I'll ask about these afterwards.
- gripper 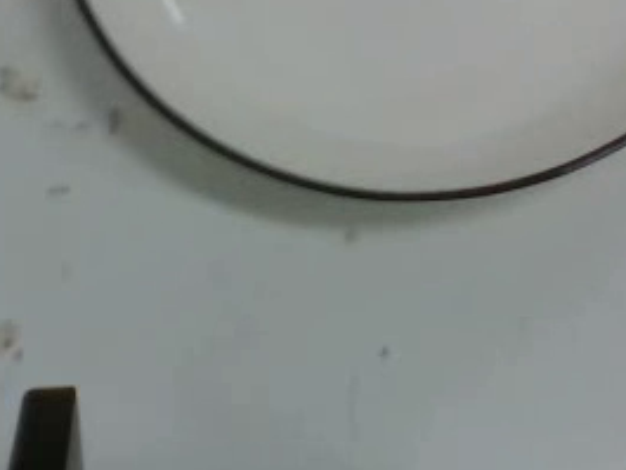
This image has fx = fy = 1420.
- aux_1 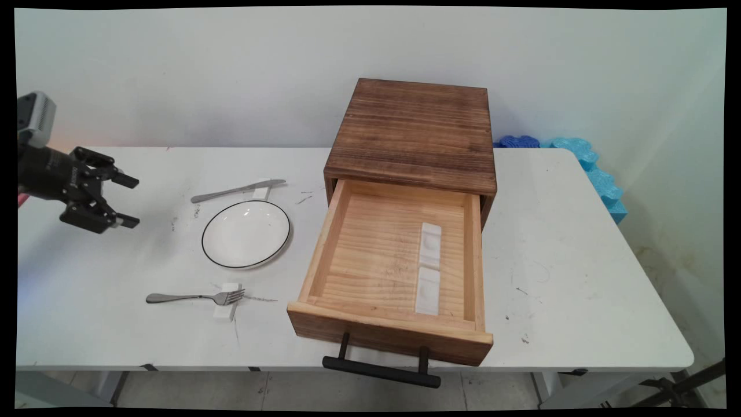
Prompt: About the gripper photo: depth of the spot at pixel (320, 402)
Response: 36.0 cm

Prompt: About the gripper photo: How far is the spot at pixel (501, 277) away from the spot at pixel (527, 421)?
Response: 3.7 cm

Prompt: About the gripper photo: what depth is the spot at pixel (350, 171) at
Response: 35.9 cm

